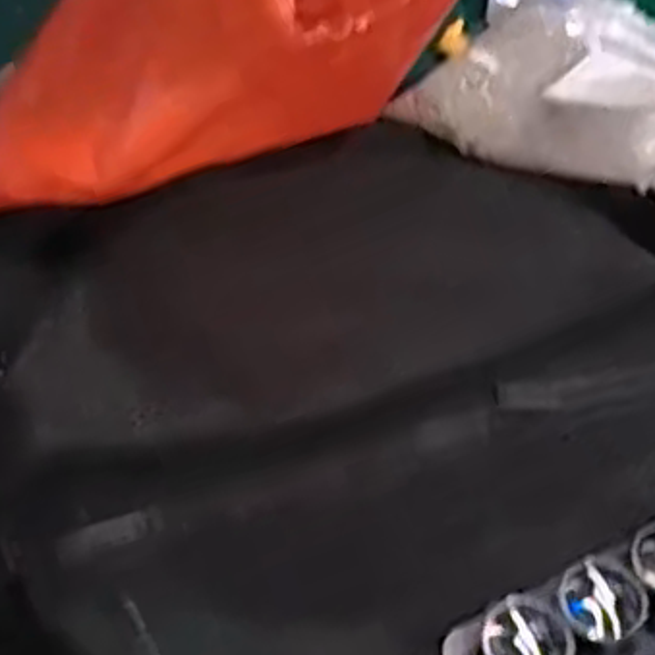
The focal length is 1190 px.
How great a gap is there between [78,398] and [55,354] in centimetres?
2.1

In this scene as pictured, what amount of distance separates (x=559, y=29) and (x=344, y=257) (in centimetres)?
22.2

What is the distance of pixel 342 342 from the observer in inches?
17.63

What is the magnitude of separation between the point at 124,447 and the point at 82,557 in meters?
0.04

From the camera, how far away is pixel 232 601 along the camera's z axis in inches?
16.27

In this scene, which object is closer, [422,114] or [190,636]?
[190,636]

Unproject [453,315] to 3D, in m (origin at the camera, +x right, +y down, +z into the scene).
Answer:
(0.048, -0.004, 0.455)

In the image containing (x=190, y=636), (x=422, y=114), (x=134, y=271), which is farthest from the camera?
(x=422, y=114)

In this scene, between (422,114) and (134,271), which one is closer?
(134,271)

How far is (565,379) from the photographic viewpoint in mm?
445

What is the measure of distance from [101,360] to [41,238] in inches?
3.85

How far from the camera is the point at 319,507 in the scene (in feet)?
1.40

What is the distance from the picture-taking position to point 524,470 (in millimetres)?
426

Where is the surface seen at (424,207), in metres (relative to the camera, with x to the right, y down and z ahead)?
(0.038, -0.047, 0.469)

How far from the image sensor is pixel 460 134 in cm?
57.2

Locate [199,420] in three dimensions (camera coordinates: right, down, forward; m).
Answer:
(-0.047, 0.034, 0.434)

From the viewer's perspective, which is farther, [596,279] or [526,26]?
[526,26]

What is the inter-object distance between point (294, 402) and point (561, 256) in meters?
0.12

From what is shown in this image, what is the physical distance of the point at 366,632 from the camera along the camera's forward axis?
401 mm

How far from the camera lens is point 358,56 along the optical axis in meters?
0.49

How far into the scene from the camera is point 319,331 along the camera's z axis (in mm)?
448

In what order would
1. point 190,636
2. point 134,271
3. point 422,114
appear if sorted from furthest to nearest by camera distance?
point 422,114
point 134,271
point 190,636

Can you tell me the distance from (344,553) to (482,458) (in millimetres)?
60
